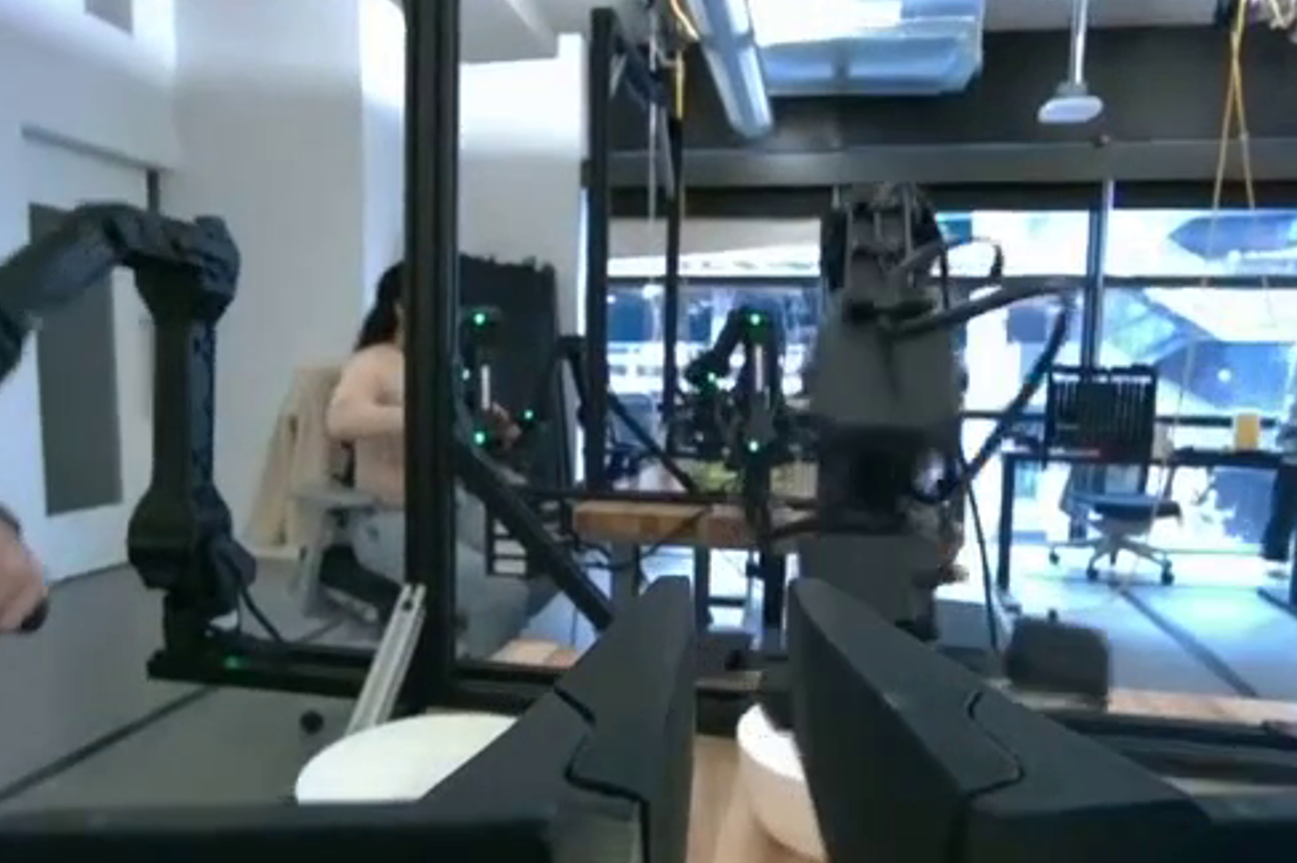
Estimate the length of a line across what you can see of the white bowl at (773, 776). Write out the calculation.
Real span ~ 9.7 cm
Edges: (754, 710), (792, 851)
Span in pixels = sqrt((792 - 754)**2 + (851 - 710)**2) = 146 px
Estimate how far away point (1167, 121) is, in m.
4.064
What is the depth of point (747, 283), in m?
4.134
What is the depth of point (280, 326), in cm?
409.1
